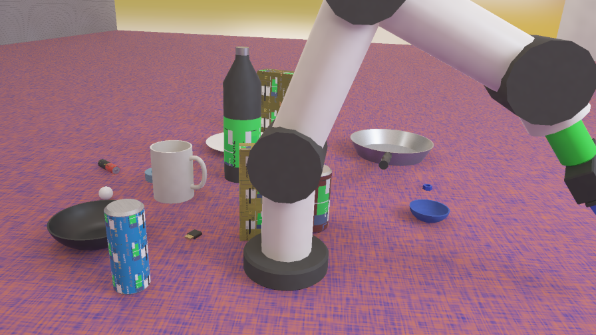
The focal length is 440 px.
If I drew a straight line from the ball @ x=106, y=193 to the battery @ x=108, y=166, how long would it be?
17.0 cm
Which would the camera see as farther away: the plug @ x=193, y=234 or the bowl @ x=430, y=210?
the bowl
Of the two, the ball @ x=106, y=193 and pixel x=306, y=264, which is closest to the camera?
pixel x=306, y=264
